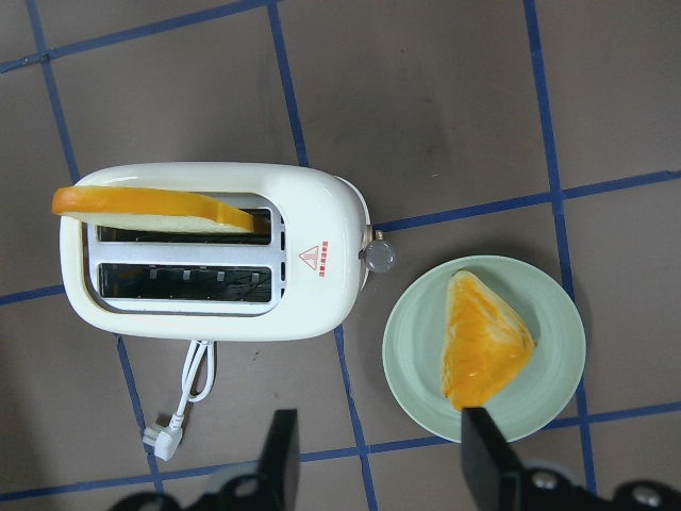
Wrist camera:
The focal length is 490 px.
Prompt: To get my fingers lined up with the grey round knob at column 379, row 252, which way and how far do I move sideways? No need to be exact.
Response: 14mm to the right

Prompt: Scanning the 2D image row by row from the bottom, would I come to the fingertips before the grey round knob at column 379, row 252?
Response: yes

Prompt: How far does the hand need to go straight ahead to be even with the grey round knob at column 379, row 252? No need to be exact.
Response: about 208mm

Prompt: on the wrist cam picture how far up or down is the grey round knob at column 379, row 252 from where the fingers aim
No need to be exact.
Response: 37mm up

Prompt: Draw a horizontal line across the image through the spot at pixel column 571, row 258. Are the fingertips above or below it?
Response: below

